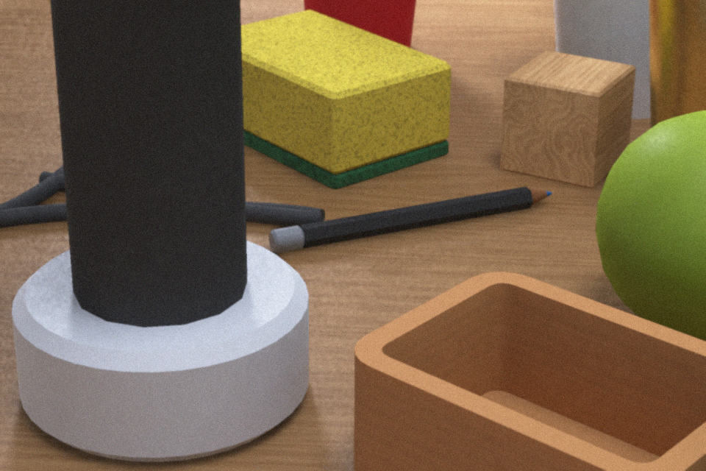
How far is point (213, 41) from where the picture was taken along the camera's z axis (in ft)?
1.360

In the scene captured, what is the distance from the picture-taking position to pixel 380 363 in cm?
41.5

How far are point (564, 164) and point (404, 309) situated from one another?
0.409ft

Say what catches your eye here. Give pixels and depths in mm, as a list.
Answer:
- pencil (404, 218): 577 mm

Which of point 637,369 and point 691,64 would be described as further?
point 691,64

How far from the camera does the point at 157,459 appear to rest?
0.439 metres

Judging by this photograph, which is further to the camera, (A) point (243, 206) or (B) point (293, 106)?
(B) point (293, 106)

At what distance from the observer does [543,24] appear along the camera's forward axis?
807 mm

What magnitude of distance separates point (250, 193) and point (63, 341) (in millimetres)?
187

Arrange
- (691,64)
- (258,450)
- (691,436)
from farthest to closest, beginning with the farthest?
(691,64), (258,450), (691,436)

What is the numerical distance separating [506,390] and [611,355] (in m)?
0.043

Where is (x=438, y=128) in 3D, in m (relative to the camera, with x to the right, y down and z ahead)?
(0.034, -0.043, 0.638)

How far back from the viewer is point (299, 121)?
24.38 inches

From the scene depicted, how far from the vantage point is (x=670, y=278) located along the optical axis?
47.3cm

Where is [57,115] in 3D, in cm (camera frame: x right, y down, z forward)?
(-12.7, -5.2, 68.6)

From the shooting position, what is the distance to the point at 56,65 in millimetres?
429

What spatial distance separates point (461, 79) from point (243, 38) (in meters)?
0.121

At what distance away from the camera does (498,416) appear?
0.391 meters
